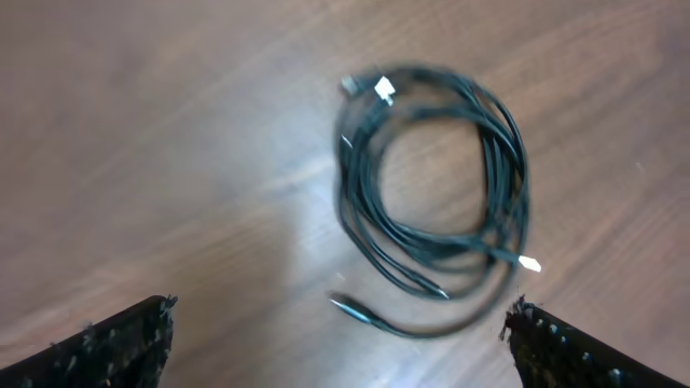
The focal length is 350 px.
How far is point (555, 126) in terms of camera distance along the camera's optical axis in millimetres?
298

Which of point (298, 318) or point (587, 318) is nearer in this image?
point (298, 318)

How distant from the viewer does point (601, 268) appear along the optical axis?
0.974 feet

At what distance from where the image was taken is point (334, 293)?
25.4cm

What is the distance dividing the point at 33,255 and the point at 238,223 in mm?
128

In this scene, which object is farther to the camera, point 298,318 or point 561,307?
point 561,307

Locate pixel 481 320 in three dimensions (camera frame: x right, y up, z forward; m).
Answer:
(0.106, -0.099, 0.274)

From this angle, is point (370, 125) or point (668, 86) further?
point (668, 86)

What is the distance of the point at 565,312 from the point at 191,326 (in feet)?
0.957

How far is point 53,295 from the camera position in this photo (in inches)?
8.71

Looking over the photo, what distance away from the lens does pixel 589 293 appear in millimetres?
293

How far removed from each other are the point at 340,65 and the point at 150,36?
5.33 inches

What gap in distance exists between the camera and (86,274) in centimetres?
22.6

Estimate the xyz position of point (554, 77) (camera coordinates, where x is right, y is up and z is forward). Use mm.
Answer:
(181, 102, 301)

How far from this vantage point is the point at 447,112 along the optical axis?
0.277m

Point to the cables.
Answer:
(515, 184)

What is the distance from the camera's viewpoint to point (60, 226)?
8.85 inches

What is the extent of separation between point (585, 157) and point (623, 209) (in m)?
0.058
